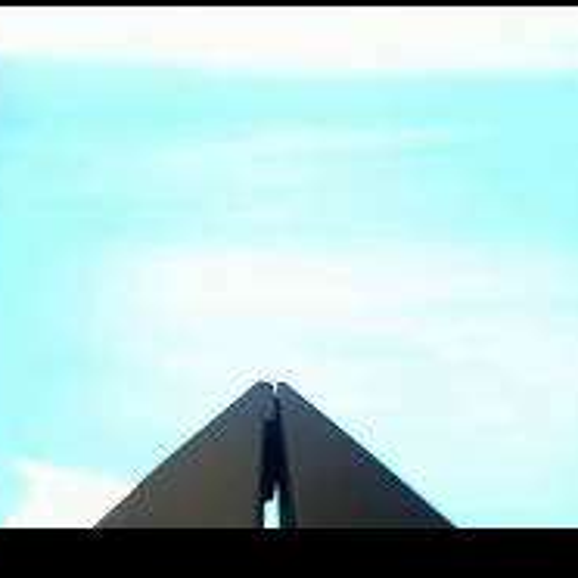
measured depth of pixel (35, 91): 47 cm
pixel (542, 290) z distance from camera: 41 cm
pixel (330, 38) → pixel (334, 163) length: 8 cm
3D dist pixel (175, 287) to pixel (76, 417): 10 cm
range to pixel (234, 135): 45 cm
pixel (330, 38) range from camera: 45 cm
